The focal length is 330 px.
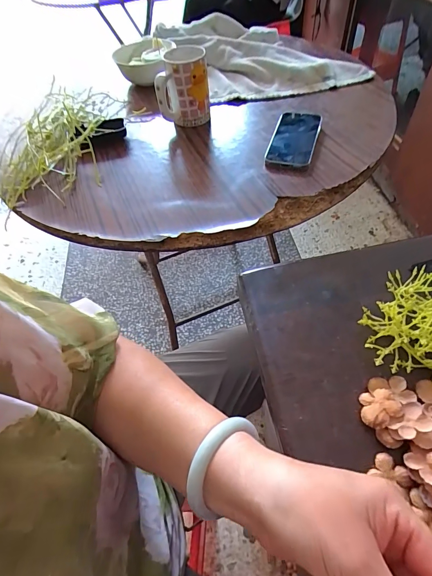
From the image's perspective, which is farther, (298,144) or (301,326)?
(298,144)

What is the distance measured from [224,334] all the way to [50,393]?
388 millimetres

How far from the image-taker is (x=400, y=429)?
0.880 ft

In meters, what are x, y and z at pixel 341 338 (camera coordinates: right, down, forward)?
(0.127, 0.051, 0.331)

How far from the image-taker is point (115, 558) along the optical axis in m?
0.282

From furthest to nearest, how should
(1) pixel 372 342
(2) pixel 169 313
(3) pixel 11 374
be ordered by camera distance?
(2) pixel 169 313 > (1) pixel 372 342 > (3) pixel 11 374

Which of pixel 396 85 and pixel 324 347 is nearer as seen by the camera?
pixel 324 347

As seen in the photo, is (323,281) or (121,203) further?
(121,203)

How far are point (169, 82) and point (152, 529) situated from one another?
2.346ft

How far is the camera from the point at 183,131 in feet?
2.348

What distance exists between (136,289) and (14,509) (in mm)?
1249

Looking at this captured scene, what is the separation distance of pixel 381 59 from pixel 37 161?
7.522ft

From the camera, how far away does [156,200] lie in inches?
21.65

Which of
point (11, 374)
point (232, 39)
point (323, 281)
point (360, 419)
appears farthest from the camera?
point (232, 39)

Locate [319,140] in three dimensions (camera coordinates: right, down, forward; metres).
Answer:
(0.191, -0.271, 0.603)

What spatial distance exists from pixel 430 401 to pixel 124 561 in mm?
303

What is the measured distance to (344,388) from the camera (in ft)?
0.992

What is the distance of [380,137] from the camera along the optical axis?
0.570m

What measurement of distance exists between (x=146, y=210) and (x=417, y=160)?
4.246 feet

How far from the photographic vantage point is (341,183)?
1.758 feet

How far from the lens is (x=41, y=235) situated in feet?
5.060

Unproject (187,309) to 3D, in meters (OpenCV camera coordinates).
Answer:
(-0.116, 0.089, 1.338)

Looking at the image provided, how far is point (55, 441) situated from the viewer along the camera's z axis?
0.713 ft
